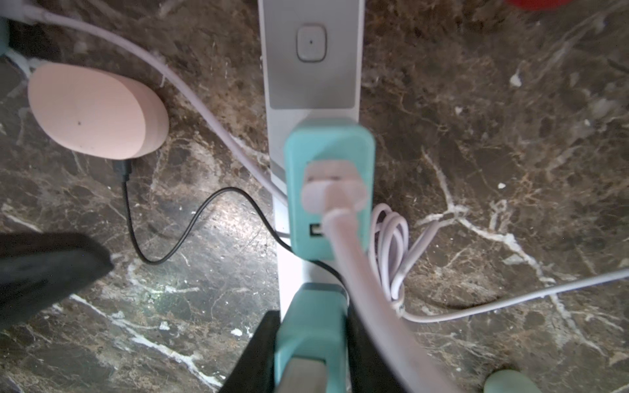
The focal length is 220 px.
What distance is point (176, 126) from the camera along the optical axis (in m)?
0.135

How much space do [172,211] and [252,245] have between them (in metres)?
0.059

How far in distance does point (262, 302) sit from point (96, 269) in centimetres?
12.8

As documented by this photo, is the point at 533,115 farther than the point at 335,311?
Yes

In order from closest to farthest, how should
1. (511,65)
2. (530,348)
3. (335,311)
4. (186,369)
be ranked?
(335,311), (511,65), (530,348), (186,369)

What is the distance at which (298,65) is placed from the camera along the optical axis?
94 mm

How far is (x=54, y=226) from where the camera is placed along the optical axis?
0.161 metres

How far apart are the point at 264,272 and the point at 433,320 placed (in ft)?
0.451

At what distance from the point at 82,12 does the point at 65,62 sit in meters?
0.028

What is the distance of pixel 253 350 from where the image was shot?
69 millimetres

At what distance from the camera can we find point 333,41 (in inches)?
3.56

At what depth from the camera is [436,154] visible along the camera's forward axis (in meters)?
0.135

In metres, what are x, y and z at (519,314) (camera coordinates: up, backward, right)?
(-0.086, -0.170, 0.159)

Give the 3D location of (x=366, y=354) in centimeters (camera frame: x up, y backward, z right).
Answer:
(-4.5, -6.7, 1.6)

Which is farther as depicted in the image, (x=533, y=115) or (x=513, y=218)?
(x=513, y=218)

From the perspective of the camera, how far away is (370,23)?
115 mm

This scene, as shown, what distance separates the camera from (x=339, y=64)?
0.305 ft

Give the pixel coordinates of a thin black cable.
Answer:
(193,220)
